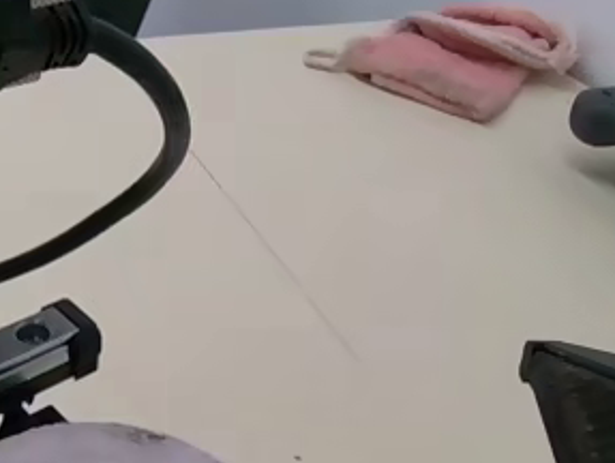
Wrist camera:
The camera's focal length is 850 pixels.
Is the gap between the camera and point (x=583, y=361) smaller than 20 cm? Yes
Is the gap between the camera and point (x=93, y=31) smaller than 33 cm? Yes
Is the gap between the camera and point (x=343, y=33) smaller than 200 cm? Yes
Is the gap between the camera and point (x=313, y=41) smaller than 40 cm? No
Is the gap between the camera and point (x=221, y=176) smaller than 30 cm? No
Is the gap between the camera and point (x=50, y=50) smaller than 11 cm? No
